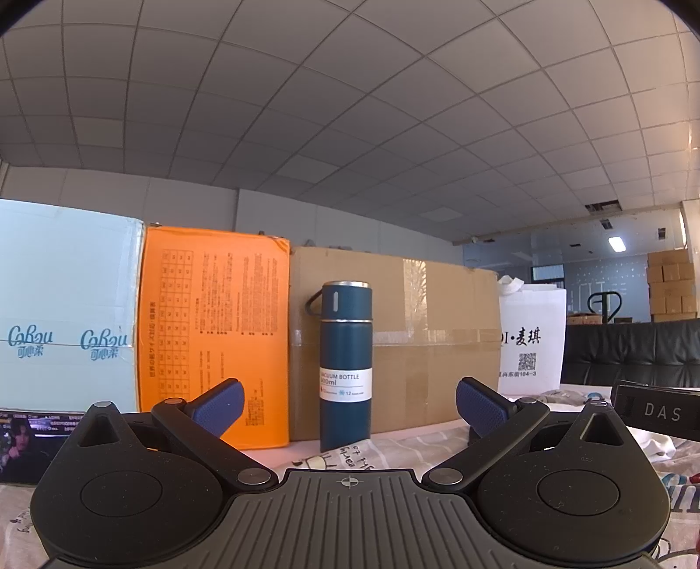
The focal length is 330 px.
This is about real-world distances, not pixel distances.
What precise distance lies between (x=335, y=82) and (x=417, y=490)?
261.7cm

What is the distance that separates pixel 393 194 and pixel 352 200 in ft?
1.974

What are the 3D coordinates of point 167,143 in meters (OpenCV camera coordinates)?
(-1.881, -1.619, 2.684)

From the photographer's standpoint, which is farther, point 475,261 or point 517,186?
point 475,261

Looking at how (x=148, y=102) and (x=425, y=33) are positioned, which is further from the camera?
(x=148, y=102)

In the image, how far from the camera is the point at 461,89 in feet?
6.664

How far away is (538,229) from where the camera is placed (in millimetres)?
4921

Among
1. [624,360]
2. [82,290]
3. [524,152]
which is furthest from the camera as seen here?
[524,152]

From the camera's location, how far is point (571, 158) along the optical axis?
2692mm

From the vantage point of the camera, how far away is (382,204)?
458.9 cm

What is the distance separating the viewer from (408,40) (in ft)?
5.201

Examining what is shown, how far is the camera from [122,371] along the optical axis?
27.7cm

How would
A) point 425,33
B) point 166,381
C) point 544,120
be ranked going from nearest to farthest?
point 166,381
point 425,33
point 544,120

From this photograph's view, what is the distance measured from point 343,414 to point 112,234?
33.8 centimetres

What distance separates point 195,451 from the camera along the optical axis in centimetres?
6.6

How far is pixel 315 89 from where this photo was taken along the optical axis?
2145 mm

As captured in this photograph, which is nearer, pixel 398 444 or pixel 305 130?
pixel 398 444

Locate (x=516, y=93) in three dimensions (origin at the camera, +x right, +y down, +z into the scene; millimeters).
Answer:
(1293, -1632, 1938)

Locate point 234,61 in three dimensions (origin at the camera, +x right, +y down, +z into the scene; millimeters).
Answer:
(-822, -1680, 1733)

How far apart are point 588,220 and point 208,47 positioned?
5.390 metres

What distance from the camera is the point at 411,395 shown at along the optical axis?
51.3 cm

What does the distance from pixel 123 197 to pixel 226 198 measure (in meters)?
1.384

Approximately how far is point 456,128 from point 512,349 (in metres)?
2.617
